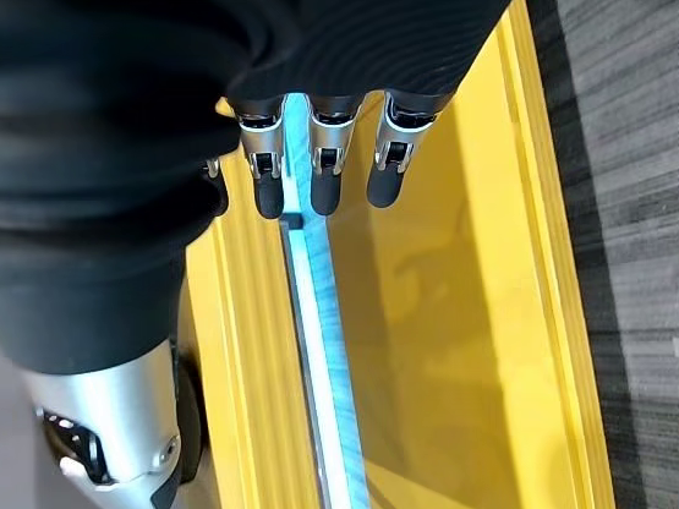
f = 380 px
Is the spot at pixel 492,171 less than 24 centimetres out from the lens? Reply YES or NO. NO
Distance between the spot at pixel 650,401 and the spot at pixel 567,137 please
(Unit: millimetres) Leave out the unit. 307
